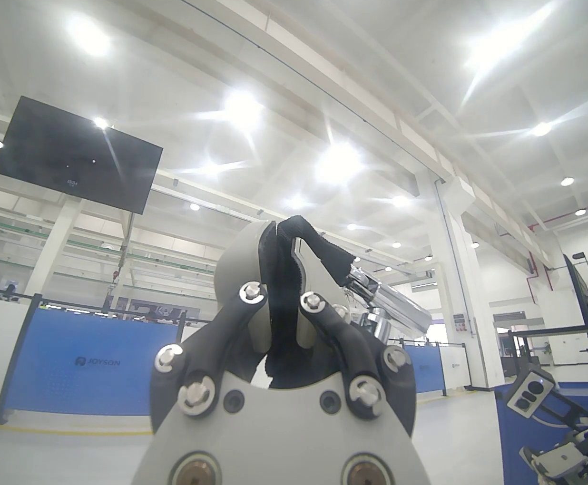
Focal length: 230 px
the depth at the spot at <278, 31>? 3.158 meters.
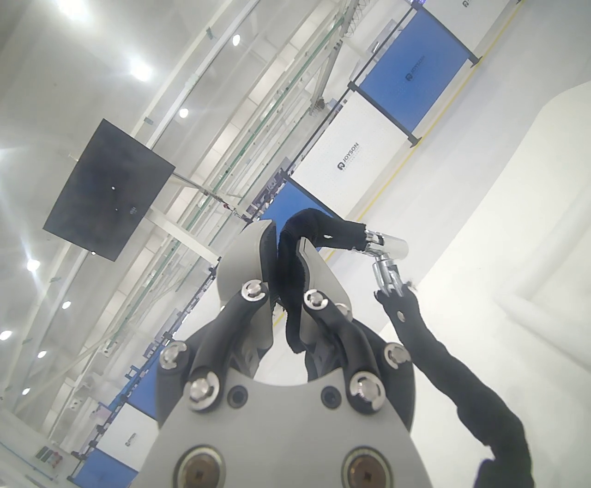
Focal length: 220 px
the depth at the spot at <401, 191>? 2.441 meters.
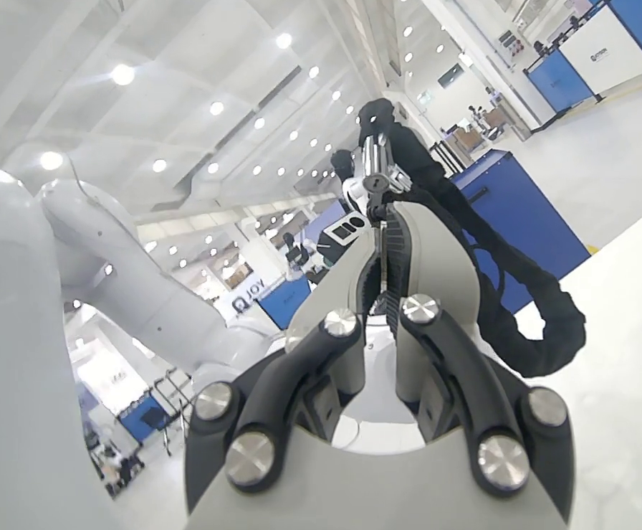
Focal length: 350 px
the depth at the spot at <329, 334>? 0.088 meters.
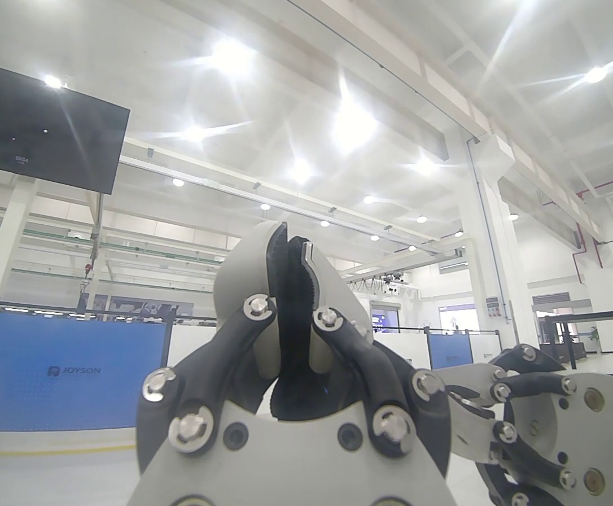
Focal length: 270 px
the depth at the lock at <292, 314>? 0.112 meters.
